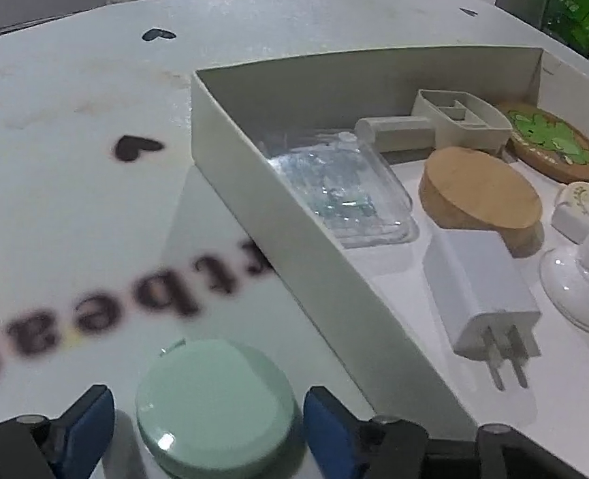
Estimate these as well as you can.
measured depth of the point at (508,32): 56 cm
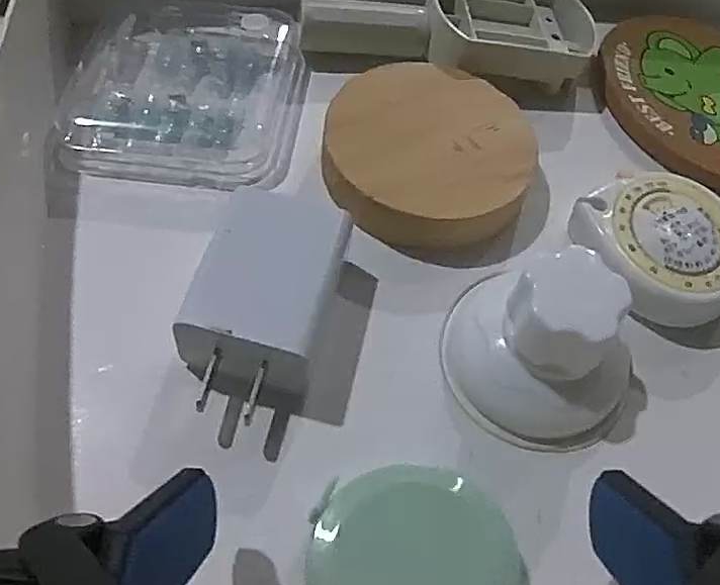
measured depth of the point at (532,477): 19 cm
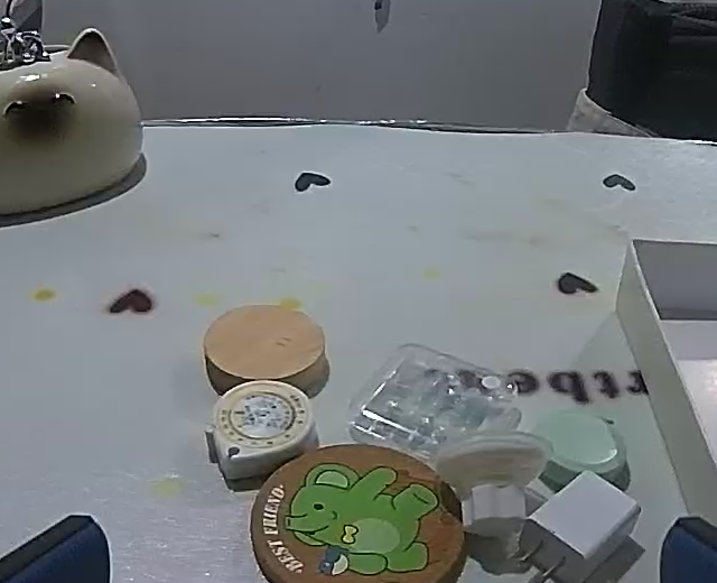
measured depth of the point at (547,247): 58 cm
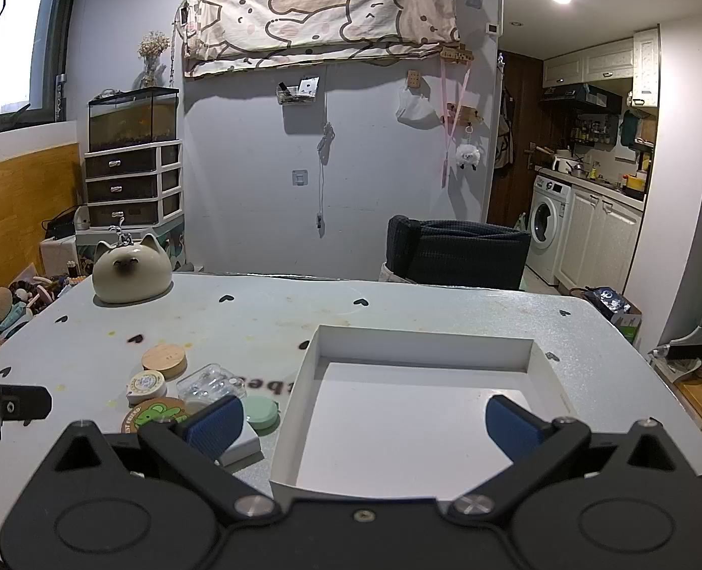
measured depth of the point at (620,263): 176 cm
